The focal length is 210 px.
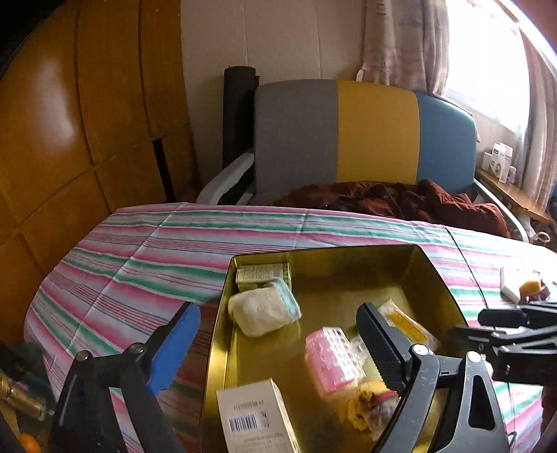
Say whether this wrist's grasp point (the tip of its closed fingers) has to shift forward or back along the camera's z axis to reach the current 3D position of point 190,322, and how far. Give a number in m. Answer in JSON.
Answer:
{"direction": "back", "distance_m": 0.030}

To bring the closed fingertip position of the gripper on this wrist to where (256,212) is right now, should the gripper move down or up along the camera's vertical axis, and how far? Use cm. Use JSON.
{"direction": "up", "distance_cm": 10.6}

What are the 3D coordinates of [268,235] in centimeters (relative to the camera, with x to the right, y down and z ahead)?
(-1.7, -1.7, 40.3)

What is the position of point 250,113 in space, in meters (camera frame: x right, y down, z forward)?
(-0.131, -0.647, 0.909)

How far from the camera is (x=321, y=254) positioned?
28.9 centimetres

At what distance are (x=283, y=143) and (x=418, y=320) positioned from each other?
2.807 ft

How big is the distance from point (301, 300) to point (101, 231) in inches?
23.78

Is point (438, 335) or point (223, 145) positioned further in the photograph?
point (223, 145)

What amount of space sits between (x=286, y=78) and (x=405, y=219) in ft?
3.010

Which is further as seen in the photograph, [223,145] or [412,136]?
[223,145]

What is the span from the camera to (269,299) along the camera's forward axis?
9.24 inches

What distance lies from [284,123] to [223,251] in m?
0.720

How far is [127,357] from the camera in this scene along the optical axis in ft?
0.198

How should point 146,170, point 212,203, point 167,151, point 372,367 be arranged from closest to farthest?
point 372,367 < point 212,203 < point 146,170 < point 167,151

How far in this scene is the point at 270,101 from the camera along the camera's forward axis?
0.806 metres

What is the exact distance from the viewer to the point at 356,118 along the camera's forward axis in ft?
2.456

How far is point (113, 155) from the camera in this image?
62.4 centimetres

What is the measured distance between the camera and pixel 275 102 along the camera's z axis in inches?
31.58

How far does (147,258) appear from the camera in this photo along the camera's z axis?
372 millimetres

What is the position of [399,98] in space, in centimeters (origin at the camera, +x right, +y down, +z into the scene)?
(53.3, -64.2, 66.3)

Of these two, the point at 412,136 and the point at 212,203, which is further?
the point at 412,136

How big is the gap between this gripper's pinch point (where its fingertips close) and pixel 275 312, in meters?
0.102

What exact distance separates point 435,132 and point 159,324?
1.155m

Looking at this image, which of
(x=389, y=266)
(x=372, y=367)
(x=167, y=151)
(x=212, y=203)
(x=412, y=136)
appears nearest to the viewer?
(x=372, y=367)

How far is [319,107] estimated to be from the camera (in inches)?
30.20

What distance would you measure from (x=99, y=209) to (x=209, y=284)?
677 millimetres

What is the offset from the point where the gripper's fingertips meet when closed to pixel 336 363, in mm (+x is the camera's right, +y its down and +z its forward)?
(56, 77, 44)
